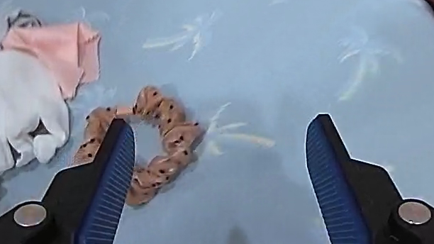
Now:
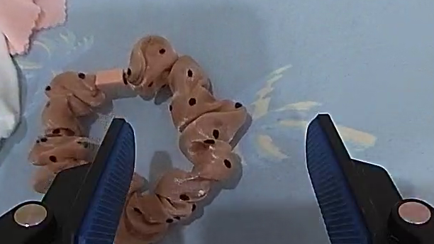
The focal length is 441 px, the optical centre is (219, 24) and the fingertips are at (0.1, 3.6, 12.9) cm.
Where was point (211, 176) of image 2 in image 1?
[177, 159]
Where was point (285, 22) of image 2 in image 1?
[231, 77]
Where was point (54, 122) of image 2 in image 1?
[91, 135]
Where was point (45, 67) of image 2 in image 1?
[86, 105]
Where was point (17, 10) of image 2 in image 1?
[68, 70]
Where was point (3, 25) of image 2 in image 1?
[59, 79]
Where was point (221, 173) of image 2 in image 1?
[183, 159]
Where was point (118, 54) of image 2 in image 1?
[129, 97]
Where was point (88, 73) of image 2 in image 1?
[112, 107]
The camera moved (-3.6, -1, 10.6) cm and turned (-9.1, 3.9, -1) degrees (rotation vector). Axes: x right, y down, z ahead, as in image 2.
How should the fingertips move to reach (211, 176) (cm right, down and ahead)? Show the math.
Match in image 1: (177, 159)
Lens distortion: small
With the camera's turn undone = (177, 159) rotated by (9.1, -3.9, 1) degrees = (147, 85)
Shift in y = 85 - 176 = -91 px
Pixels from centre = 85 - 24 = 61 px
Depth = (focal length * move down - pixels from centre * move ahead) / shift = (441 * (-1) - 61 * 10.6) / (-91) = (-441 - 646.6) / (-91) = -1087.6 / (-91) = 12.0 cm
Right of the camera: about -0.2 cm
Down from the camera: about 4.3 cm
Offset = (right, down, depth) - fingertips = (-0.2, 4.3, 12.0) - (0.1, 3.6, 12.9) = (-0.3, 0.7, -0.9) cm
Between the fingers? yes
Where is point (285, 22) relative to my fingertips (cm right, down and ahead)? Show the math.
Match in image 1: (231, 77)
Lens distortion: small
With the camera's turn undone = (231, 77) rotated by (9.1, -3.9, 1) degrees = (201, 7)
Shift in x = 201 - 285 = -84 px
Pixels from centre = 201 - 219 = -18 px
Depth = (focal length * move right - pixels from centre * move ahead) / shift = (441 * (-3.6) - (-18) * 10.6) / (-84) = (-1587.6 - (-190.8)) / (-84) = -1396.8 / (-84) = 16.6 cm
Right of the camera = (x - centre x) * depth / focal length = (285 - 219) * 16.6 / 441 = 2.5 cm
Down from the camera = (y - centre y) * depth / focal length = (22 - 24) * 16.6 / 441 = -0.1 cm
Offset = (right, down, depth) - fingertips = (2.5, -0.1, 16.6) - (0.1, 3.6, 12.9) = (2.4, -3.7, 3.7) cm
Between the fingers? no
